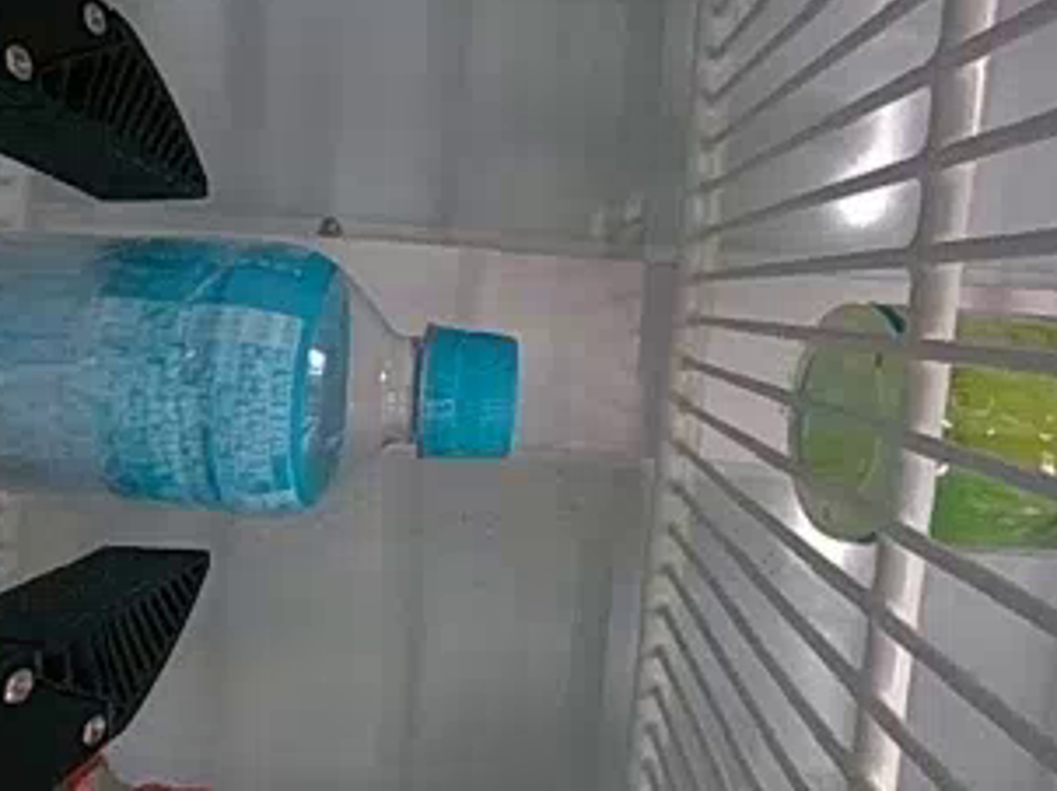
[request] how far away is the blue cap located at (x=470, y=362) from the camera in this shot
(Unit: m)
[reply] 0.170 m
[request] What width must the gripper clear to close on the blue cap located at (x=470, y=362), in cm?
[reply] 2.1 cm
